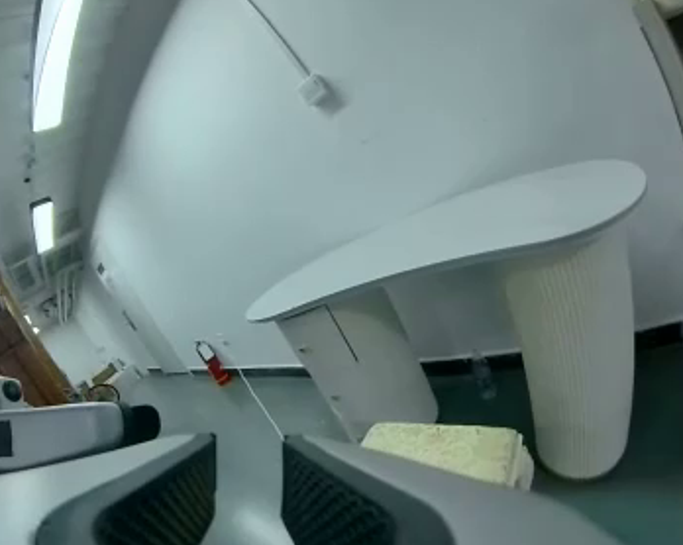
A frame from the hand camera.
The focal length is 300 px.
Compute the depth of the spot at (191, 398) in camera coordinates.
2.4 m

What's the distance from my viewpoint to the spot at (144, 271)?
2.3 m

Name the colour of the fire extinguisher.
Red

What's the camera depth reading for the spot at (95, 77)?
1.4 m

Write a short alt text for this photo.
A tilted wide-angle view past a gripper's jaws shows a curved white desk against a pale wall.

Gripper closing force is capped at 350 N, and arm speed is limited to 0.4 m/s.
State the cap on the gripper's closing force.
350 N

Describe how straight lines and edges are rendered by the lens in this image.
Curved by wide-angle distortion

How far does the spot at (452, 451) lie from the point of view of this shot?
0.6 m

